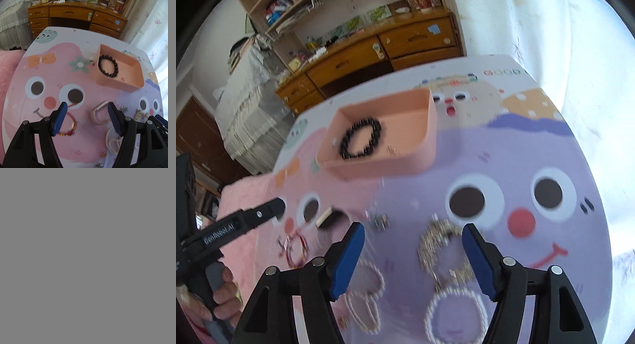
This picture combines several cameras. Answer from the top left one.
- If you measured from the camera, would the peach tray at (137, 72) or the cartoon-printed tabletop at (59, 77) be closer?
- the cartoon-printed tabletop
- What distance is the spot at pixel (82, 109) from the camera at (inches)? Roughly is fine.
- 8 in
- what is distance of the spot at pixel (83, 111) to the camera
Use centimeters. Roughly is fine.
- 20 cm
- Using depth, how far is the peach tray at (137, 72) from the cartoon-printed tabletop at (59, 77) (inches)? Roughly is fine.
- 11 in
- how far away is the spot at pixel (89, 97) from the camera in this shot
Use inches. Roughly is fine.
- 8 in
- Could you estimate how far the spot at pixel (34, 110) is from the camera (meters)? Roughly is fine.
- 0.18 m
